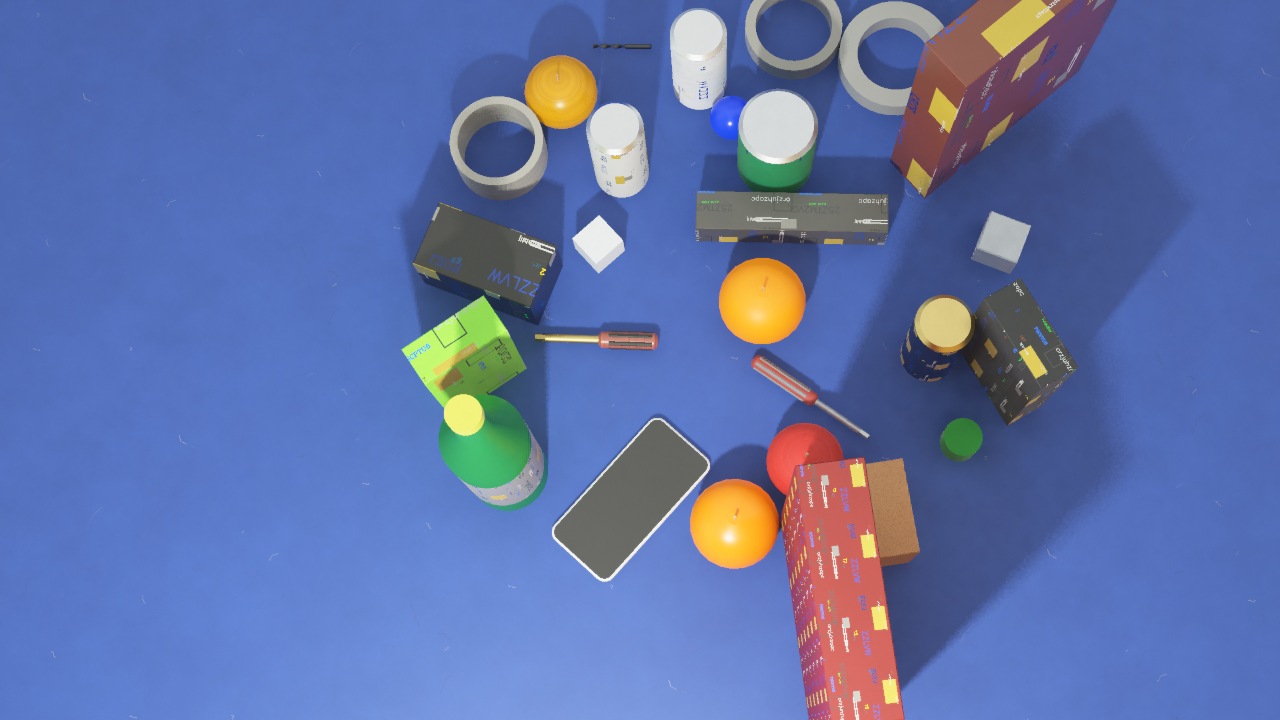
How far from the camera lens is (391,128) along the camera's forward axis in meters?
1.721

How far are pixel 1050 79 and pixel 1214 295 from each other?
0.860 ft

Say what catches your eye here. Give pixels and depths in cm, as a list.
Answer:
- cube (598, 244): 164.8 cm

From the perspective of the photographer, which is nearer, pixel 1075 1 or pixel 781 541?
pixel 1075 1

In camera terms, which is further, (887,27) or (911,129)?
(887,27)

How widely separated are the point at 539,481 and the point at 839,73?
1.671 feet

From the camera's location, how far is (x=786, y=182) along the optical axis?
5.380ft

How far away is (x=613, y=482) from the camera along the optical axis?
1.624 meters

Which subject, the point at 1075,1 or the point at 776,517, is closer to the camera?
the point at 1075,1

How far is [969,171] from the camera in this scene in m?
1.684

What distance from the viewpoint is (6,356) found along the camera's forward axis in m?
1.687

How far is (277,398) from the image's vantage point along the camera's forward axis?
1.665 meters

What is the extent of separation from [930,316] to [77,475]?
2.721 feet

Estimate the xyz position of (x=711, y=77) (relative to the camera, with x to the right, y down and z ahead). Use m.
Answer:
(0.068, -0.269, 1.630)

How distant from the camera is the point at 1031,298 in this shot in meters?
1.471

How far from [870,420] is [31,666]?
830mm

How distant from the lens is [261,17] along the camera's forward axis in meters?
1.753

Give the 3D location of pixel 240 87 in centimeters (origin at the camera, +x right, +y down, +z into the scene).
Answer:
(-40.6, -27.7, 173.8)
